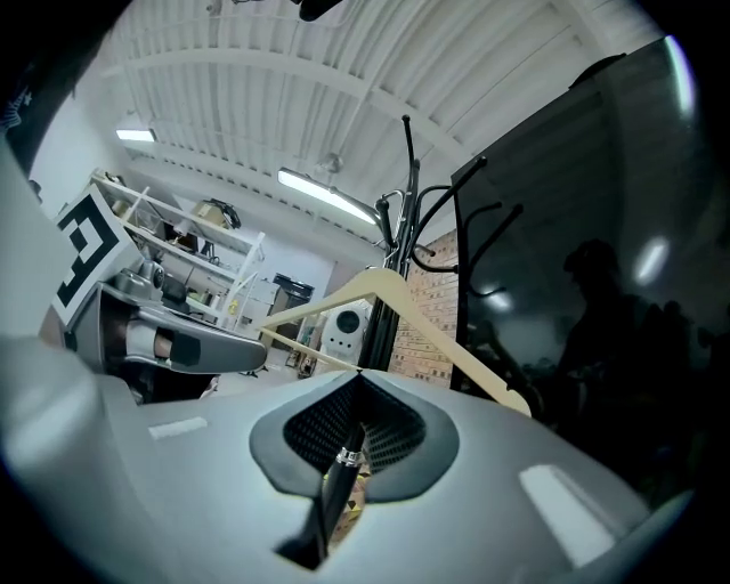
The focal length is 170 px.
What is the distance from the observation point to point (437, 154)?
48.54 inches

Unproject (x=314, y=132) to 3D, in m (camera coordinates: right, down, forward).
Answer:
(-0.467, -1.471, 1.285)

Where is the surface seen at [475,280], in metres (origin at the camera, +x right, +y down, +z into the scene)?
(0.193, -0.012, 0.267)

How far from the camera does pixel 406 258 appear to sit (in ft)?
1.045

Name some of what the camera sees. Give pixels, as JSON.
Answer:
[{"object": "hanger", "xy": [434, 332]}]

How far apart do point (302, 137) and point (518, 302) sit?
6.771 feet

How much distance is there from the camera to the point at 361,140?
1303mm

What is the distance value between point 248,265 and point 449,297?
185.0cm

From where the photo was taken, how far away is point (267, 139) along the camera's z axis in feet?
4.525

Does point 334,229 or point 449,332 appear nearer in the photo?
point 449,332

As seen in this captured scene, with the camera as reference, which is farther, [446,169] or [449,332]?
[446,169]

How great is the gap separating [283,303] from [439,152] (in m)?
3.314

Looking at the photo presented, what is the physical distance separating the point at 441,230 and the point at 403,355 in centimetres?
128.0

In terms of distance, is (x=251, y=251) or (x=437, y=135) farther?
(x=251, y=251)

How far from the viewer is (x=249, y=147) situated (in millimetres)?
1472

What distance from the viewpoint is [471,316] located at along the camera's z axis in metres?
0.250

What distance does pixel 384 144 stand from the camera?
1.286 meters

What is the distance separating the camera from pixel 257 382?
7.060 ft
